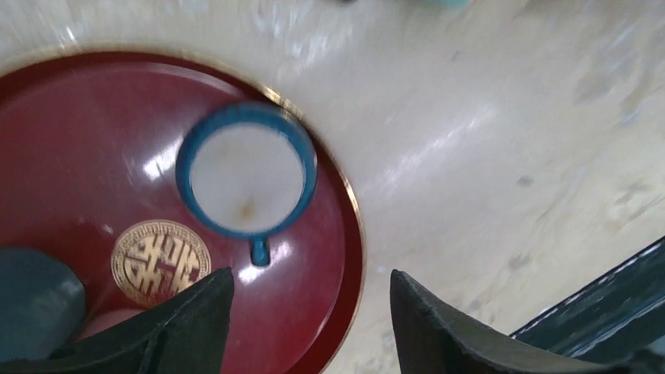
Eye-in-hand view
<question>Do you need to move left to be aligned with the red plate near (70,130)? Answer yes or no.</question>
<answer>yes</answer>
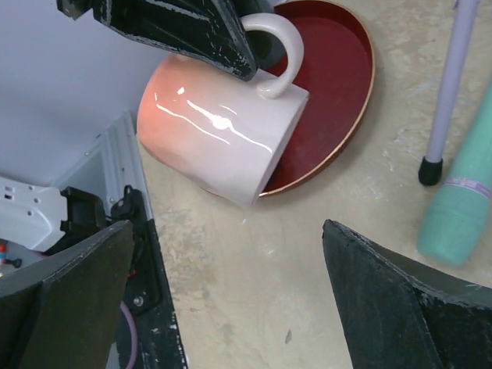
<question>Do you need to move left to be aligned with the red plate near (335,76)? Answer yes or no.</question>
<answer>no</answer>
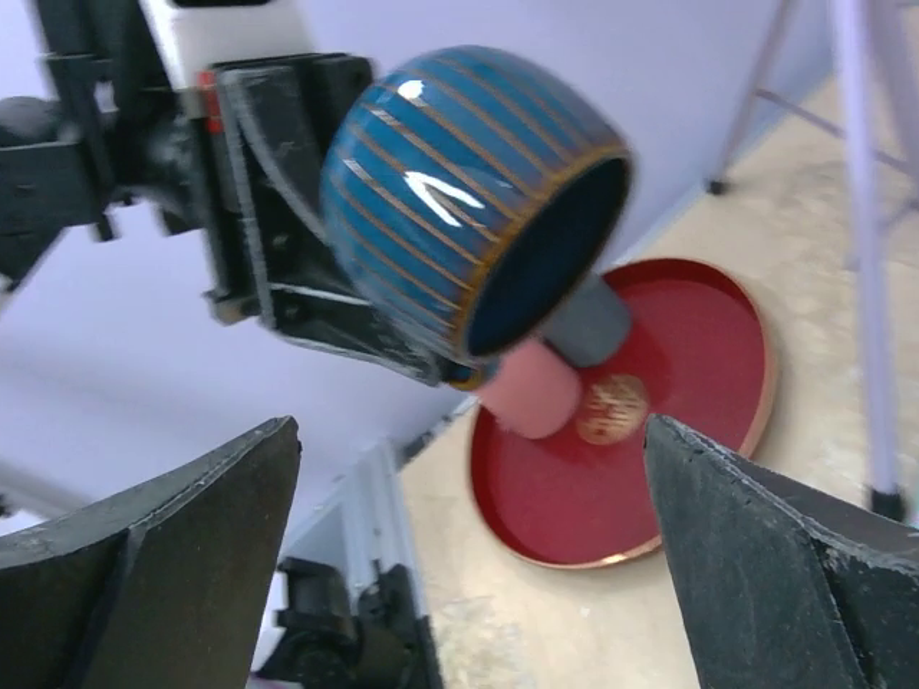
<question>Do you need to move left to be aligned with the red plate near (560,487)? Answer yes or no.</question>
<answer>no</answer>
